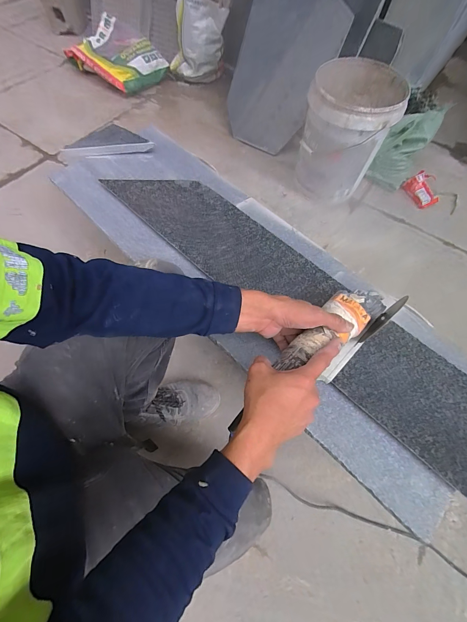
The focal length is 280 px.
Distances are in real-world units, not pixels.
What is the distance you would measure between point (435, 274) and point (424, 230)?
20.2 centimetres

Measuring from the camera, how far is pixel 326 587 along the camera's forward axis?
639 mm

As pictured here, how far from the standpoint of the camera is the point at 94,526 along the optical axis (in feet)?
1.308

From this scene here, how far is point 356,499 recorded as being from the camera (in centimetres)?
71.4

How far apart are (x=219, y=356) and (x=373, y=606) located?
2.224ft

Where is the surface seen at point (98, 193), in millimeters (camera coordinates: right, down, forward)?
(-326, -283, 678)

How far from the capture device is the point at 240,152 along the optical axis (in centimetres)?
130.6

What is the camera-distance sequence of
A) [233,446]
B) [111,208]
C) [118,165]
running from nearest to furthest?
[233,446] < [111,208] < [118,165]

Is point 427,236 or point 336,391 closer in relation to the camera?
point 336,391

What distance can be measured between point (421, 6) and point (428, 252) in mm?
993

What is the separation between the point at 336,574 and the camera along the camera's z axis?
2.133ft

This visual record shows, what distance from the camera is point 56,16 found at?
71.20 inches

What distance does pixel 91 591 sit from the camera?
0.774 ft

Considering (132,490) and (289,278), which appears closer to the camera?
(132,490)

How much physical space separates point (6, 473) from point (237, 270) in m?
0.448

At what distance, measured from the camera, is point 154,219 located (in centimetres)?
63.0

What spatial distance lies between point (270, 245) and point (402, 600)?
852mm

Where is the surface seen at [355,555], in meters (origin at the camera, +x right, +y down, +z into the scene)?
(0.290, 0.580, 0.666)

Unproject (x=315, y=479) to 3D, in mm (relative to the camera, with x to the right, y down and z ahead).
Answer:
(213, 437, 728)

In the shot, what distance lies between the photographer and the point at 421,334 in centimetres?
53.8

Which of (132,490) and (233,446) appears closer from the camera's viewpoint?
(233,446)

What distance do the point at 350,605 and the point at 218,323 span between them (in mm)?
744

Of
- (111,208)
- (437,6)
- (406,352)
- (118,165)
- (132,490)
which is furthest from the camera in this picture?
(437,6)
